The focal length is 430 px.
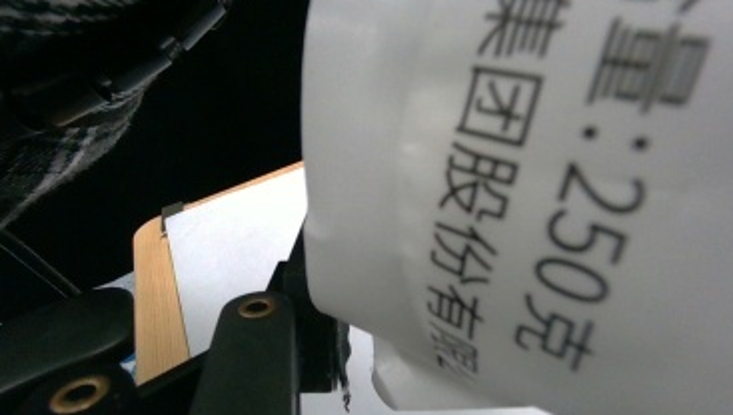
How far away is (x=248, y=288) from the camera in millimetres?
289

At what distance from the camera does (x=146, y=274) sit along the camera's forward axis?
0.352 m

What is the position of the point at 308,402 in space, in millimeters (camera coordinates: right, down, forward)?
(-28, 93, 206)

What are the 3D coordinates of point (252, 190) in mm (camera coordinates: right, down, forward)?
(-102, -15, 391)

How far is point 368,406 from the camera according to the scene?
19.9 cm

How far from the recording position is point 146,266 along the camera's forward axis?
36.0 centimetres

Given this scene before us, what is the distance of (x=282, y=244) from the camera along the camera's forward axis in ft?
1.049

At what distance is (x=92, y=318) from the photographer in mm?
359

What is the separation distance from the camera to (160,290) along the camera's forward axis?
1.068ft

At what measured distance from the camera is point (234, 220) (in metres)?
0.359

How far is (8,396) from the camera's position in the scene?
311 millimetres
